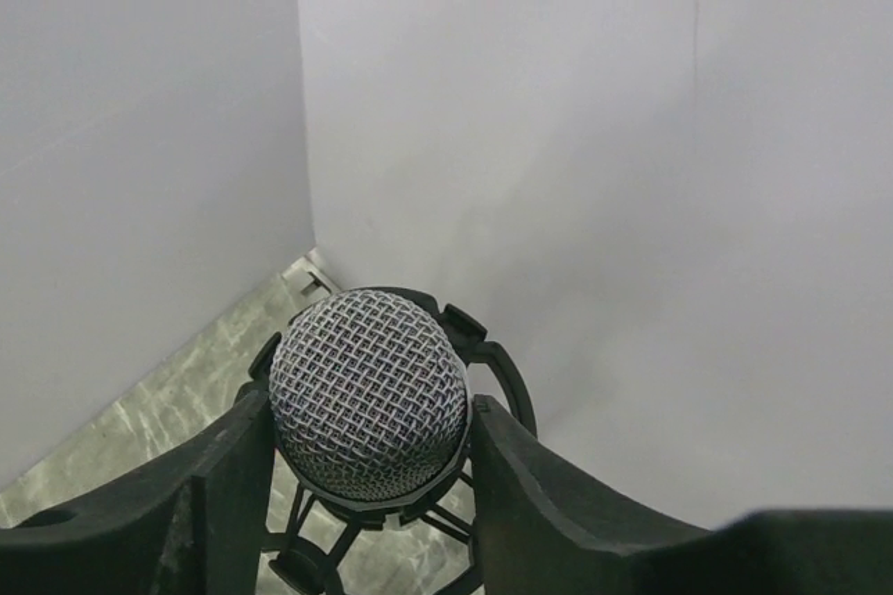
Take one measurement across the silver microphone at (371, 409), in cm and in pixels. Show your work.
Real size ≈ 5.0 cm
Edges: (353, 292), (386, 508)
Size in the image = sqrt((386 - 353)^2 + (508 - 292)^2) = 219 px
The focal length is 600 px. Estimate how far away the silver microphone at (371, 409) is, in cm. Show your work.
Depth = focal length * real size / size in the image = 600 * 5.0 / 219 = 13.7 cm
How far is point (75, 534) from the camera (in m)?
0.06
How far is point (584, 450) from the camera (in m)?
0.41
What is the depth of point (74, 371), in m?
0.40
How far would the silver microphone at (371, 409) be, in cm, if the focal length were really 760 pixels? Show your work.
Depth = focal length * real size / size in the image = 760 * 5.0 / 219 = 17.4 cm
